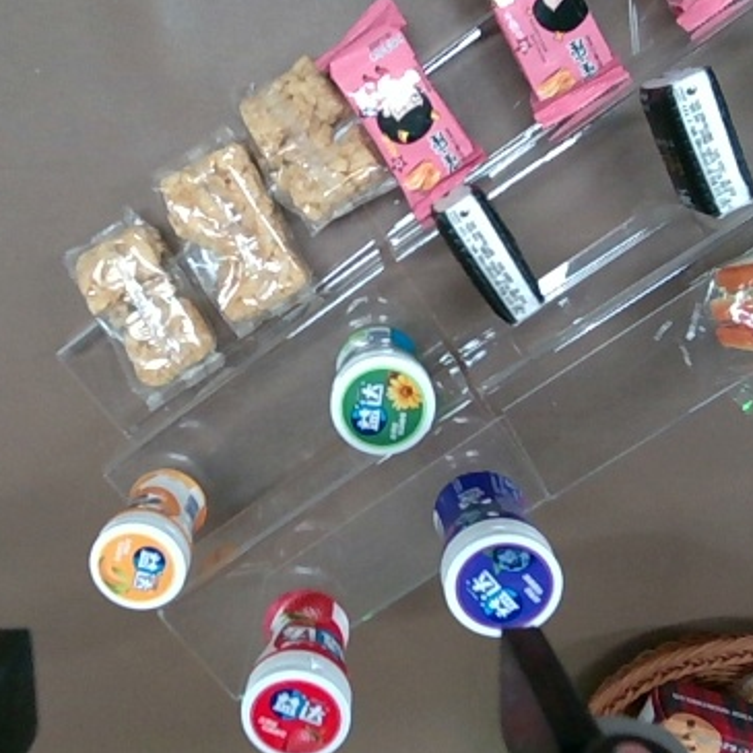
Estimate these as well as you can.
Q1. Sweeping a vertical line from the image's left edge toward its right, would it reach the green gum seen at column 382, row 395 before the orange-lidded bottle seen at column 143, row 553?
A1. no

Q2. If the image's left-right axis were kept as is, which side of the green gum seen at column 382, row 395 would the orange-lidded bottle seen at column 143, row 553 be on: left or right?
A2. left

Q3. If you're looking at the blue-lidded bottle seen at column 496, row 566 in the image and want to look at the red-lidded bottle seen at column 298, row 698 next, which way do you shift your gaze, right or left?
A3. left

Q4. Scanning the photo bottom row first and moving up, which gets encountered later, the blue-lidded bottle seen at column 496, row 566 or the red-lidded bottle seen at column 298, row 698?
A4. the blue-lidded bottle

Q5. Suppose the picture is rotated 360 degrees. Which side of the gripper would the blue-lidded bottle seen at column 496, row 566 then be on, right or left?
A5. right

